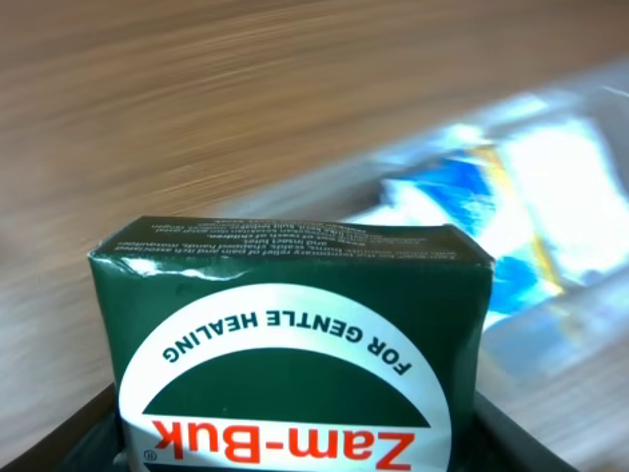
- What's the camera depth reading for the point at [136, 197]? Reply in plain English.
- The point at [136, 197] sits about 28.3 centimeters away.
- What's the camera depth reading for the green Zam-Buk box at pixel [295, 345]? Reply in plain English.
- The green Zam-Buk box at pixel [295, 345] sits about 6.5 centimeters away.
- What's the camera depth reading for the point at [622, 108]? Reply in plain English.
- The point at [622, 108] sits about 38.6 centimeters away.
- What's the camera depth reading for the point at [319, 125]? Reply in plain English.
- The point at [319, 125] sits about 32.1 centimeters away.
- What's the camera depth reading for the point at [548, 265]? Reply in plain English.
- The point at [548, 265] sits about 29.5 centimeters away.
